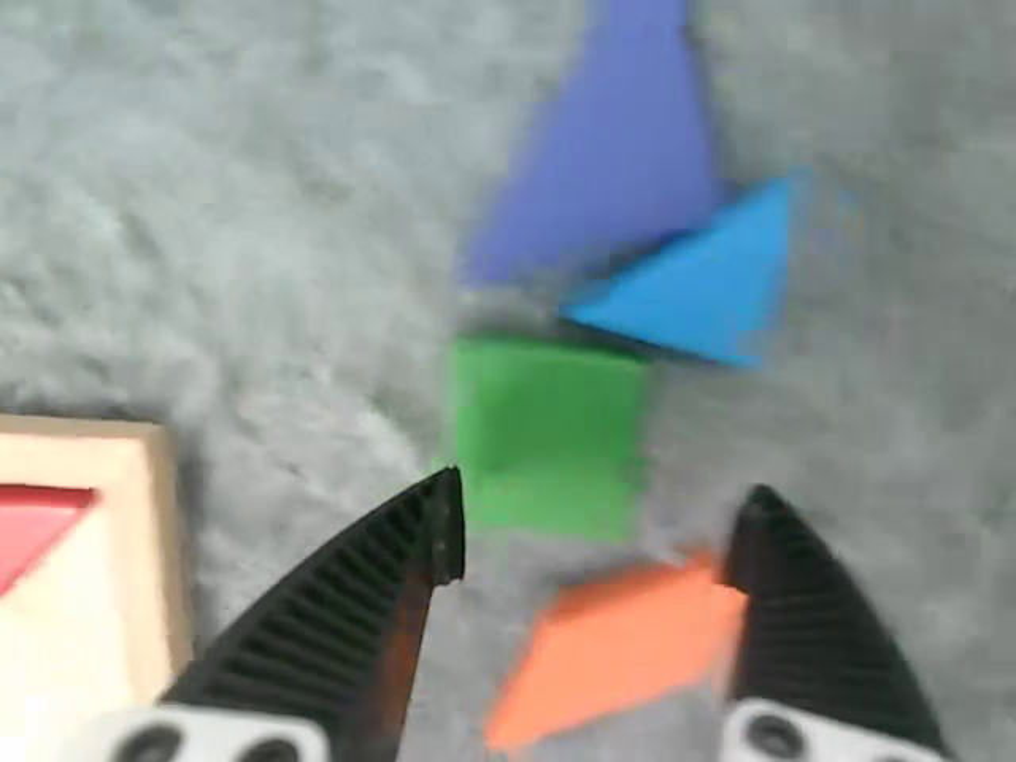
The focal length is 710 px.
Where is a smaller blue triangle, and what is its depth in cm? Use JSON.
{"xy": [699, 286], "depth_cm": 12.7}
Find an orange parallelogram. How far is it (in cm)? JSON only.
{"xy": [611, 643], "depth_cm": 14.5}
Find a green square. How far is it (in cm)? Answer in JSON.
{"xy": [543, 431], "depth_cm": 13.2}
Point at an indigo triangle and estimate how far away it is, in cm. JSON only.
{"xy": [611, 167], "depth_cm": 12.2}
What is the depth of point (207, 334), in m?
0.136
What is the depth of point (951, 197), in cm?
13.2
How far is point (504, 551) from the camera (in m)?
0.149
